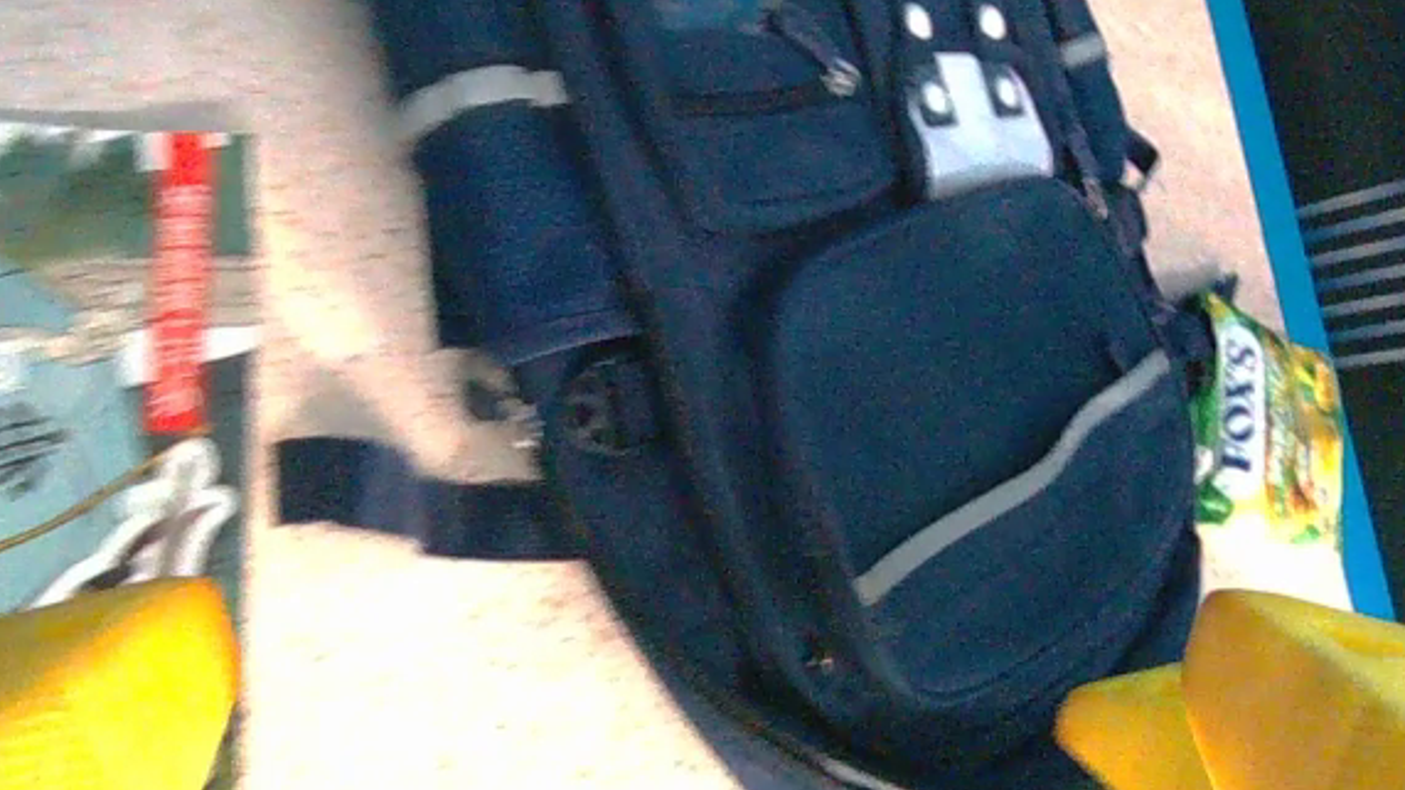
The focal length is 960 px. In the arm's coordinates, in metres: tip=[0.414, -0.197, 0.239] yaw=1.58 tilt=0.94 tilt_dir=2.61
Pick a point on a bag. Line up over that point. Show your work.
Bag: pixel (778, 151)
Where the gripper would land: (262, 596)
Gap right in the image ≈ 0.133 m
Gap up in the image ≈ 0.145 m
Image right, in the arm's axes = (cos(yaw), sin(yaw)) = (cos(1.58), sin(1.58)) = (-0.009, 1.000)
Image up, in the arm's axes = (-sin(yaw), cos(yaw)) = (-1.000, -0.009)
Move = gap right · image right + gap up · image up = 0.133 · (-0.009, 1.000) + 0.145 · (-1.000, -0.009) = (-0.146, 0.132) m
Goal = tip + move = (0.414, -0.197) + (-0.146, 0.132) = (0.268, -0.065) m
Length of the move = √((-0.146)² + 0.132²) = 0.197 m
Lined up before the move (within 0.02 m)? 0.197 ≥ 0.02, so no
